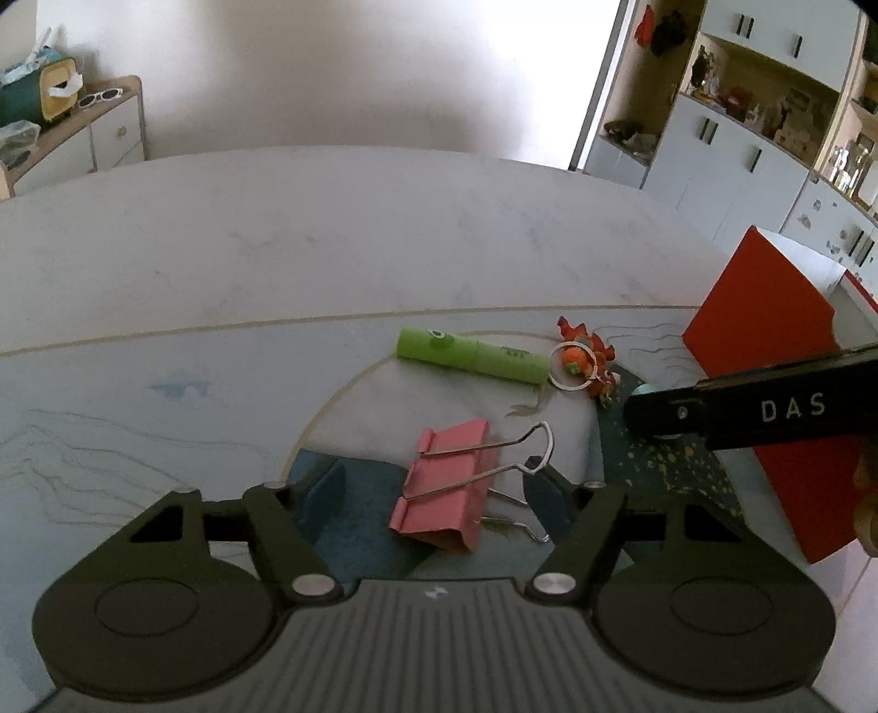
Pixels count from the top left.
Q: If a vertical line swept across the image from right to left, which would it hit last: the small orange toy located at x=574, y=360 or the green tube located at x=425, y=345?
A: The green tube.
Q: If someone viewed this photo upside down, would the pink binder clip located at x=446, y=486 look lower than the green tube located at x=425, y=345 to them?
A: No.
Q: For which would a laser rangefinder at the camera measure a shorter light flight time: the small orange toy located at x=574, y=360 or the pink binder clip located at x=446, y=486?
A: The pink binder clip.
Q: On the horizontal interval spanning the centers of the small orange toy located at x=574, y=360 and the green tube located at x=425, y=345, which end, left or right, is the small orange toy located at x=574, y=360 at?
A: Right.
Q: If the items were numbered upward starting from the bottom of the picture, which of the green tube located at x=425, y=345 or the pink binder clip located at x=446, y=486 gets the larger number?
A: The green tube.
